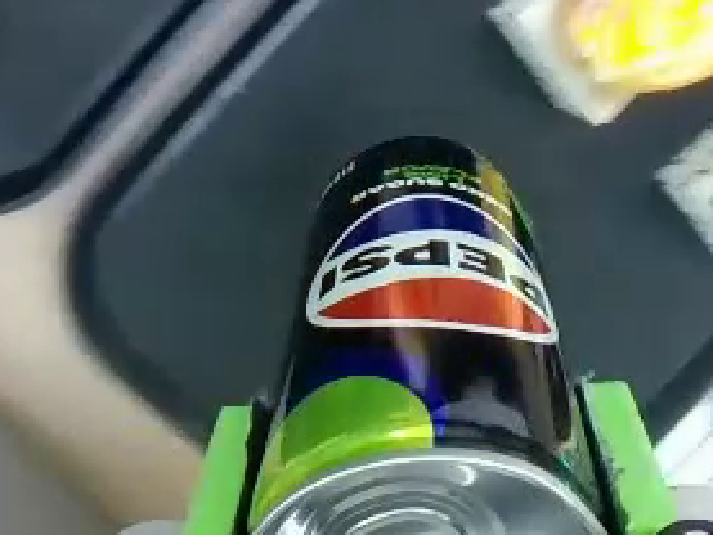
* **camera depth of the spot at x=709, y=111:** 15.0 in
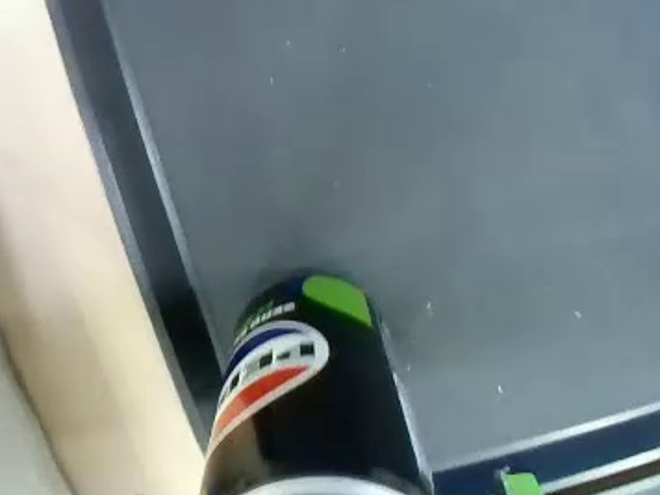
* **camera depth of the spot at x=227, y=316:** 8.7 in
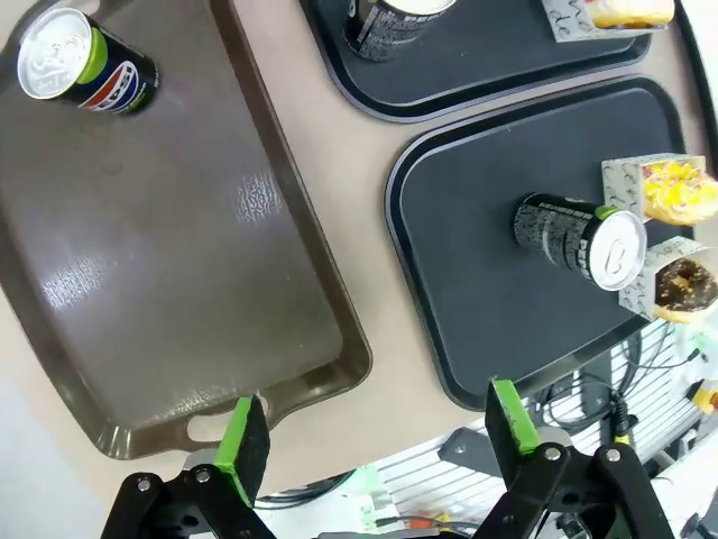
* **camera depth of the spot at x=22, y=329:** 10.7 in
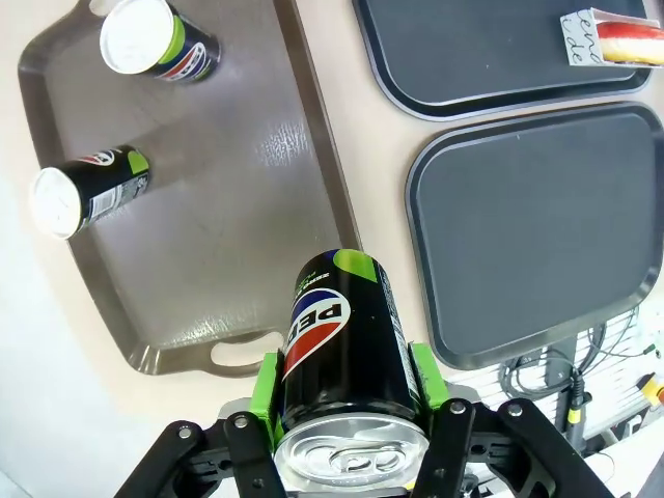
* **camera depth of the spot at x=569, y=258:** 14.4 in
